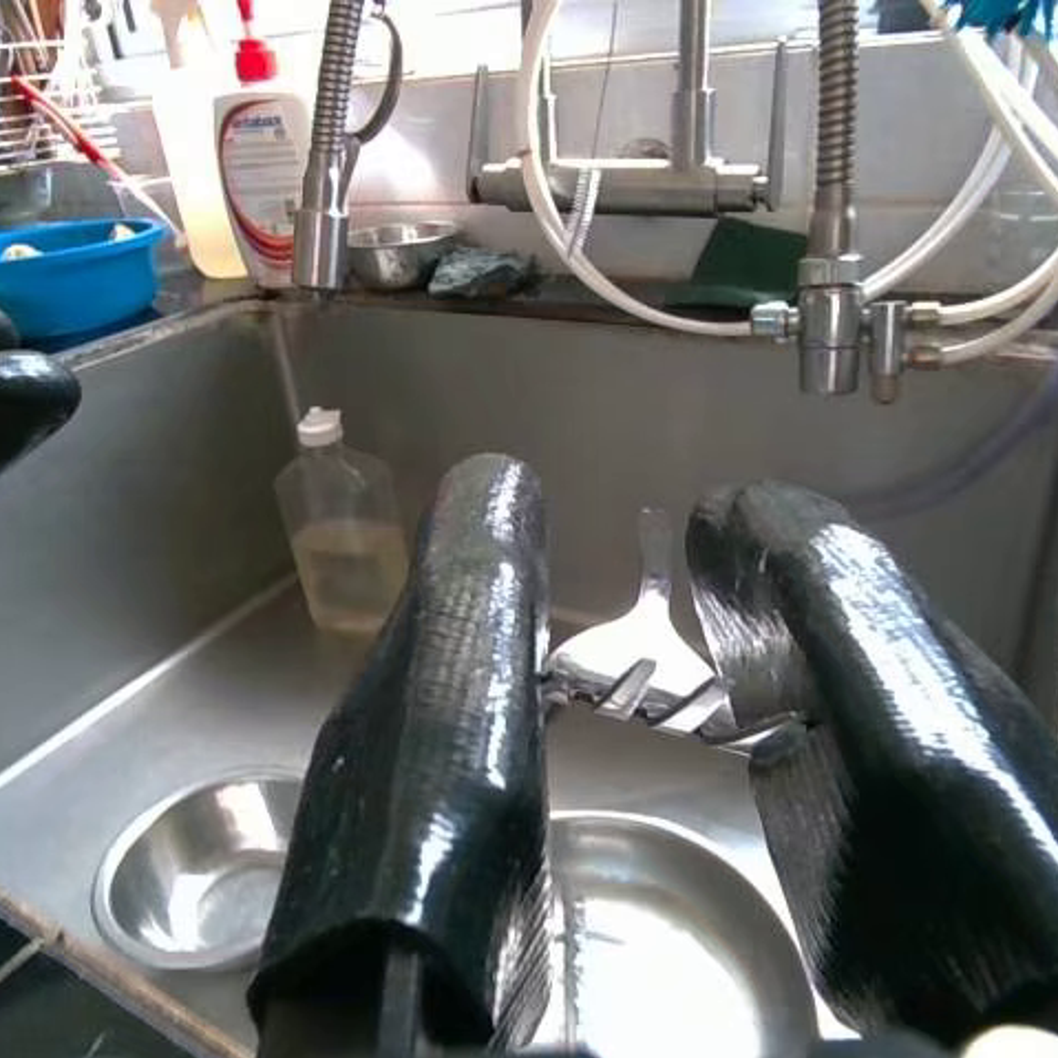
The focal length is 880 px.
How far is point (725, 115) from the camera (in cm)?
48.2
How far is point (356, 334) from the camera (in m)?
0.626
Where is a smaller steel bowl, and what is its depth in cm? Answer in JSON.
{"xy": [206, 884], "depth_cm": 46.1}
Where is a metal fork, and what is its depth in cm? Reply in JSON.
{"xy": [646, 674], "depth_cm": 8.9}
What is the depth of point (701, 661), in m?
0.096
